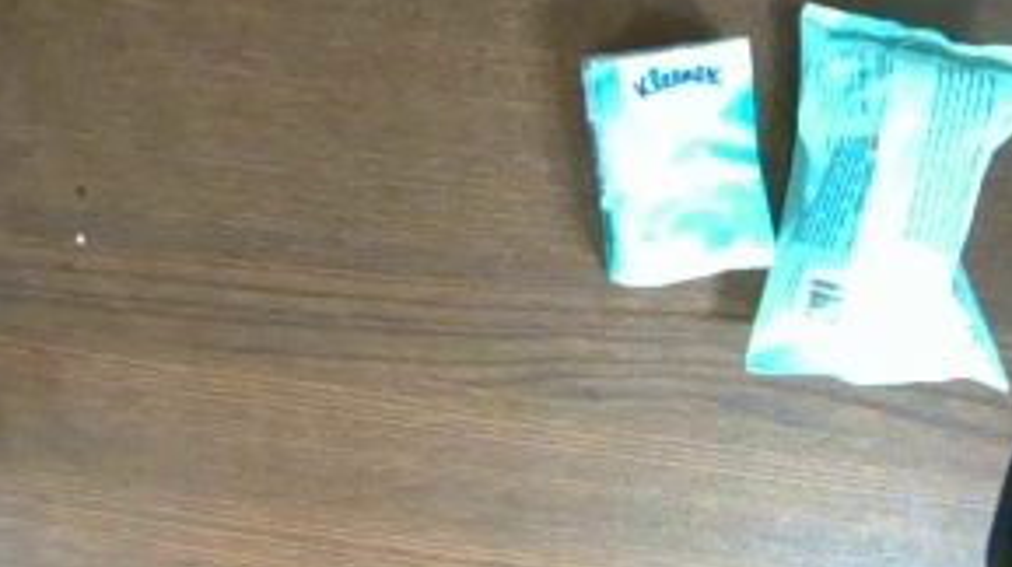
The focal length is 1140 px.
- the small Kleenex pack at x=667, y=96 width, estimated: 51 mm
- depth at the small Kleenex pack at x=667, y=96: 361 mm
